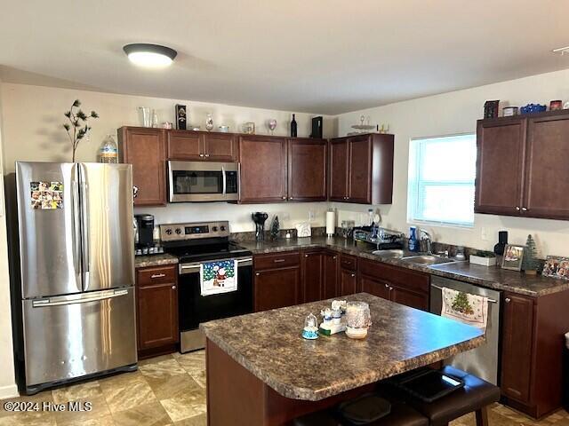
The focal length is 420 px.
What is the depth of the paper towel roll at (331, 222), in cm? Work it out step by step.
Endpoints: (330, 211), (330, 236)
Real size ~ 32.6 cm
Size in pixels = 236 - 211 = 25 px
Distance = focal length * real size / size in pixels = 420 * 32.6 / 25 = 547.7 cm
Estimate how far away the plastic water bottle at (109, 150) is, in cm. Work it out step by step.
Endpoints: (108, 135), (108, 163)
Real size ~ 25.3 cm
Size in pixels = 163 - 135 = 28 px
Distance = focal length * real size / size in pixels = 420 * 25.3 / 28 = 379.5 cm
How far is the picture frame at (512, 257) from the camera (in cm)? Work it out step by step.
Endpoints: (515, 245), (511, 270)
Real size ~ 20.3 cm
Size in pixels = sqrt((515 - 511)**2 + (270 - 245)**2) = 25 px
Distance = focal length * real size / size in pixels = 420 * 20.3 / 25 = 341.0 cm
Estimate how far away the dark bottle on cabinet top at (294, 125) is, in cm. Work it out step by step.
Endpoints: (293, 113), (293, 137)
Real size ~ 28.4 cm
Size in pixels = 137 - 113 = 24 px
Distance = focal length * real size / size in pixels = 420 * 28.4 / 24 = 497.0 cm
